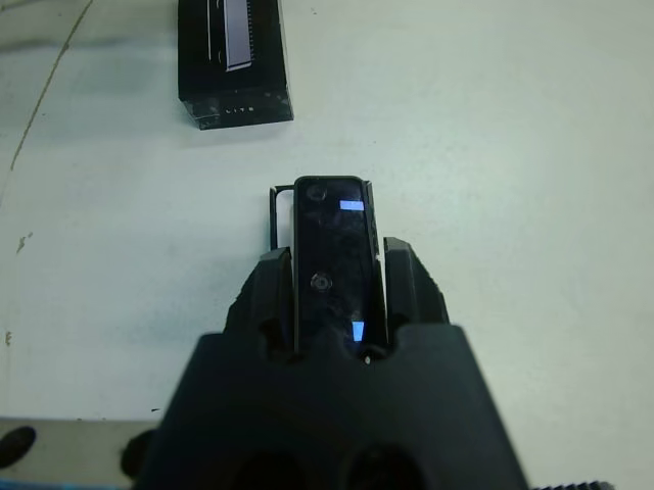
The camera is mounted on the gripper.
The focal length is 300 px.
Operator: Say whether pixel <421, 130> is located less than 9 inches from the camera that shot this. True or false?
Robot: true
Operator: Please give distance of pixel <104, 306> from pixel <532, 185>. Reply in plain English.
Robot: That's roughly 9.5 inches.
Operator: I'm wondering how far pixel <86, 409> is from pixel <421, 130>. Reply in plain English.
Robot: Around 9.1 inches.
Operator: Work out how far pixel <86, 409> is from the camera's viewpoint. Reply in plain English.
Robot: The depth is 5.7 inches.
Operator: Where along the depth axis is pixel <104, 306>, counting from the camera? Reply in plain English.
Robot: That's 6.1 inches.
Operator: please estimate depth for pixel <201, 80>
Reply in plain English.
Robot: Looks like 6.1 inches.
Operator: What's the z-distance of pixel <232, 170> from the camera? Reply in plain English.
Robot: It's 6.8 inches away.
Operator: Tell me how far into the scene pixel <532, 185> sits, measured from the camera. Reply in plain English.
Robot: About 6.8 inches.
